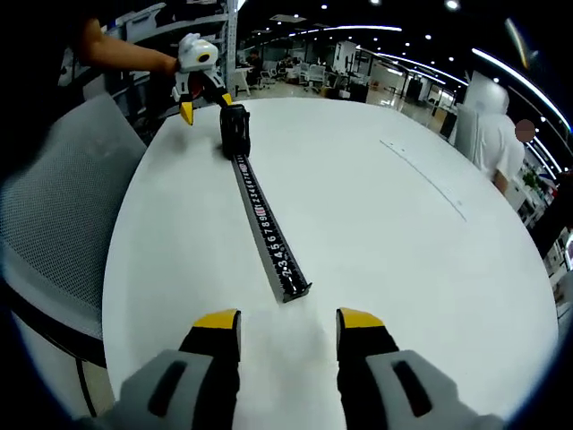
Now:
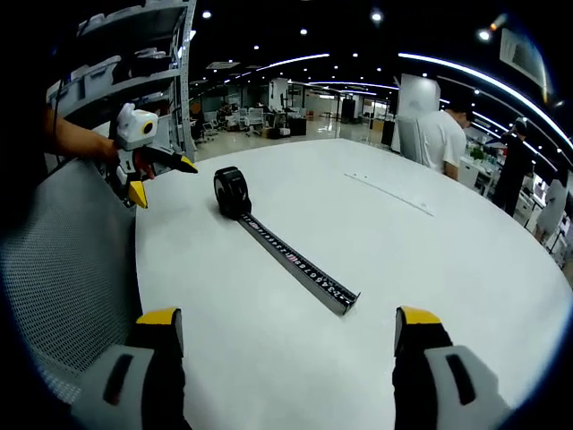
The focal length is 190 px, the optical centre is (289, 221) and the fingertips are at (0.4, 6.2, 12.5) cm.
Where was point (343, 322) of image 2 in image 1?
[281, 309]
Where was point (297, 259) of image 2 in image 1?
[265, 214]
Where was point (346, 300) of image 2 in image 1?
[294, 285]
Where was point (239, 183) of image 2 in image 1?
[238, 120]
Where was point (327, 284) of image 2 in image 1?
[281, 255]
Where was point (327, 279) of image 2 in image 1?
[285, 248]
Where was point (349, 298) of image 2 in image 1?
[298, 285]
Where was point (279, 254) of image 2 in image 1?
[250, 204]
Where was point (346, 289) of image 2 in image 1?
[300, 271]
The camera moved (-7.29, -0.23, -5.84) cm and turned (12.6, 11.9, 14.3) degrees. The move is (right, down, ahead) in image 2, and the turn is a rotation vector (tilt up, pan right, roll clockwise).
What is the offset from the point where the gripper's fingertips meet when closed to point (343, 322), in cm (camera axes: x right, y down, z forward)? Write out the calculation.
Match in image 1: (281, 309)
Lens distortion: too large to triangulate
Depth: about 18.4 cm
Right of the camera: about 6.0 cm
Down from the camera: about 11.1 cm
From the fingertips = (right, down, depth) - fingertips = (6.0, 11.1, 18.4) - (0.4, 6.2, 12.5) = (5.6, 4.9, 5.9) cm
If I closed now, would that point be between the fingertips? no
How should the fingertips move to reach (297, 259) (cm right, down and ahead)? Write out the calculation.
Match in image 1: (265, 214)
Lens distortion: small
Corrected for the turn = (265, 214) rotated by (-12.6, -11.9, -14.3) degrees = (227, 268)
Disparity in x = 227 - 297 = -70 px
Pixels from centre = 227 - 289 = -62 px
Depth = (focal length * move right - pixels from centre * move ahead) / disparity = (190 * (-7.29) - (-62) * (-5.84)) / (-70) = (-1385.1 - 362.08) / (-70) = -1747.18 / (-70) = 25.0 cm
Right of the camera = (x - centre x) * depth / focal length = (297 - 289) * 25.0 / 190 = 1.1 cm
Down from the camera = (y - centre y) * depth / focal length = (259 - 221) * 25.0 / 190 = 5.0 cm
From the fingertips = (right, down, depth) - fingertips = (1.1, 5.0, 25.0) - (0.4, 6.2, 12.5) = (0.7, -1.2, 12.5) cm
If I closed now, would that point be between the fingertips? no
